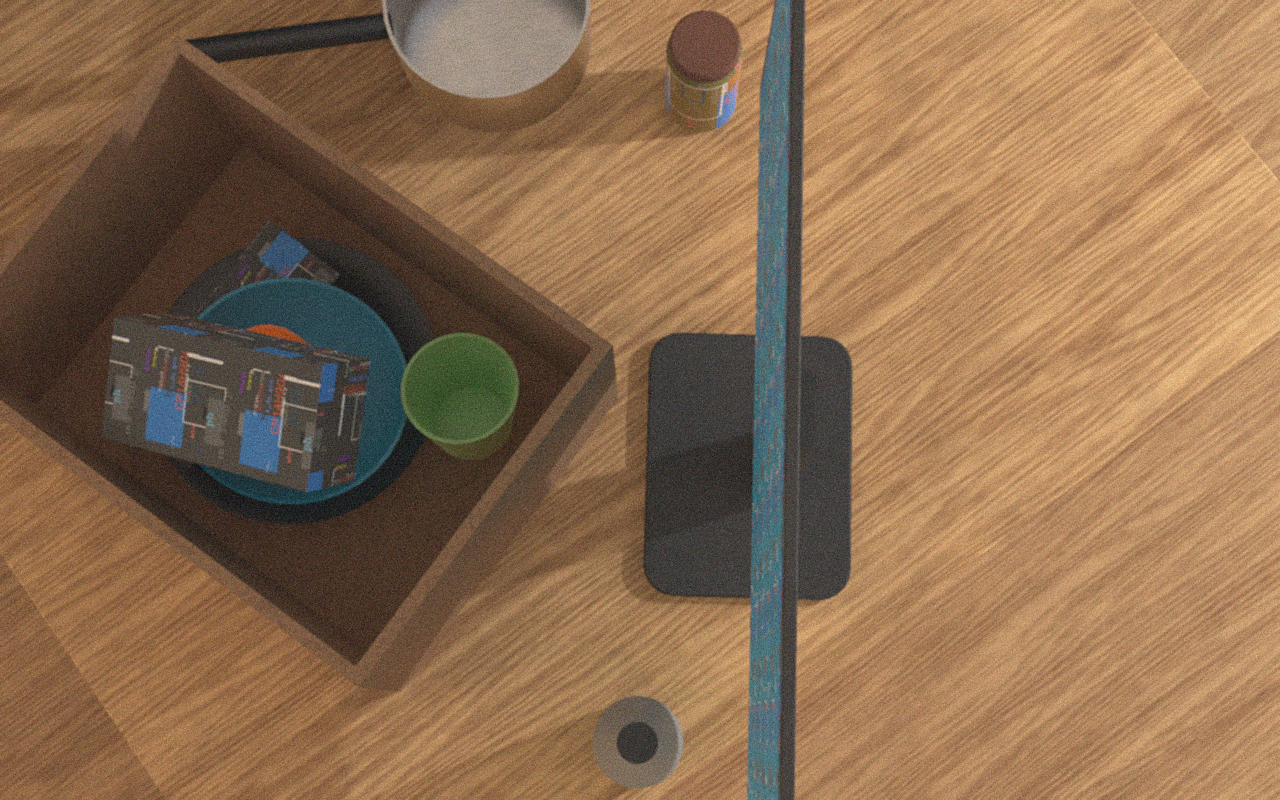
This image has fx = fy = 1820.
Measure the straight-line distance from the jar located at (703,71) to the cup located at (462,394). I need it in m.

0.32m

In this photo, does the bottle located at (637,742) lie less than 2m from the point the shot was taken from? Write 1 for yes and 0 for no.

1

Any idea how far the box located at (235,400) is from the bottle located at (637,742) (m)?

0.38m

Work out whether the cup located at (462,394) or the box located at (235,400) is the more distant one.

the cup

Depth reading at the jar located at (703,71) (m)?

1.43m

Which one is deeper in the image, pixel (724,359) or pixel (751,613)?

pixel (724,359)

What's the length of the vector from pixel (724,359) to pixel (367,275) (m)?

0.31m

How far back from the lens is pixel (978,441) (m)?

1.51m

